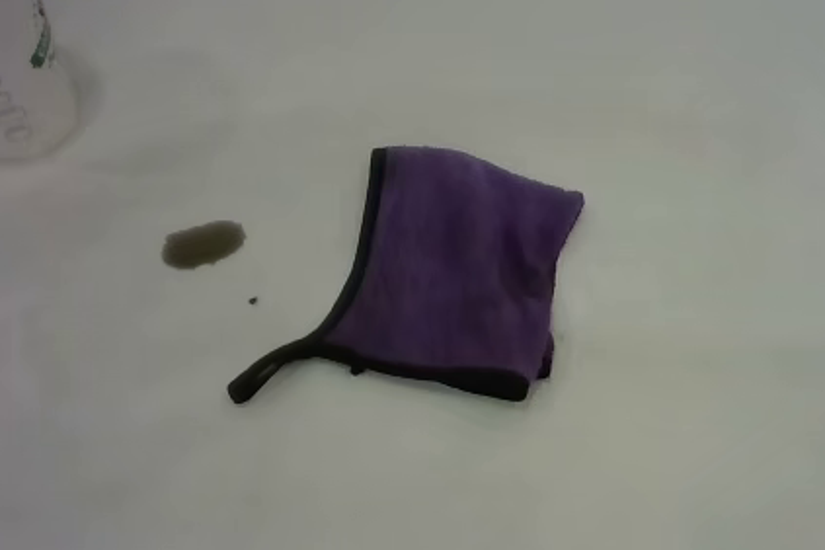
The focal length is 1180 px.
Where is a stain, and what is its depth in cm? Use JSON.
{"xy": [203, 246], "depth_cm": 59.4}
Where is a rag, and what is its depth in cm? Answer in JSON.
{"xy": [457, 281], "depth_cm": 56.4}
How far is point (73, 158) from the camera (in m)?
0.627
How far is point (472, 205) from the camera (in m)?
0.576
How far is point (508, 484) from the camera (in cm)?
52.0
